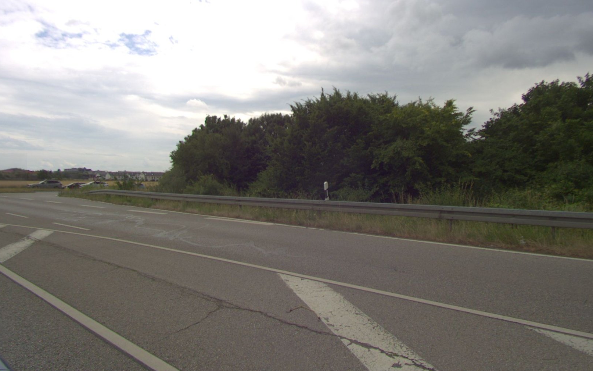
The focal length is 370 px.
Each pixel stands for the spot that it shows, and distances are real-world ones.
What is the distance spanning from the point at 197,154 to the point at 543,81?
23.0 metres

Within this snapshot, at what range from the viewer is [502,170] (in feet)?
55.8

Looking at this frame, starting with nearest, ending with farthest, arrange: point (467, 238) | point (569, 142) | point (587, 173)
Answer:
point (467, 238), point (587, 173), point (569, 142)

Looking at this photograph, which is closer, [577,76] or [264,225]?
[264,225]

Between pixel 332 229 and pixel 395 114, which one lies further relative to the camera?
pixel 395 114

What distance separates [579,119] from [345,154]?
1053cm

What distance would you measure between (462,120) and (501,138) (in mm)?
2047

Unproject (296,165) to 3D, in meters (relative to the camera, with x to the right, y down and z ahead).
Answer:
(-0.03, -1.07, 19.76)

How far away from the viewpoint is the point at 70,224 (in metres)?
12.0

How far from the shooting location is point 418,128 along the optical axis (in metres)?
18.8

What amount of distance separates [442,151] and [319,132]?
6426 mm

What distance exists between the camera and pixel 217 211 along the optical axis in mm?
14792

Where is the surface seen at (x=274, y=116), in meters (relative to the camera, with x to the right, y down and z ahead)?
(-2.58, -7.71, 41.95)

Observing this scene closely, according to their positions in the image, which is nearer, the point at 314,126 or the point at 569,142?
the point at 569,142

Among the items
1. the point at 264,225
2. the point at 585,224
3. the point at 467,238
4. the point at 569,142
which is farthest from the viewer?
the point at 569,142

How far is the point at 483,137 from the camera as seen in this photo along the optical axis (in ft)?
64.5

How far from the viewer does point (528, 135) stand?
16853mm

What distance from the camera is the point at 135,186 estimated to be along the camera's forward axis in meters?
27.4

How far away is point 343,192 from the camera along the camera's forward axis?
669 inches

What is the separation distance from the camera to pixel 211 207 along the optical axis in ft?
51.2

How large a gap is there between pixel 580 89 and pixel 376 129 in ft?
31.0

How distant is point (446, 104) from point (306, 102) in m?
8.29

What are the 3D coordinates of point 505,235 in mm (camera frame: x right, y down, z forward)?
(4480, 1040, 8163)
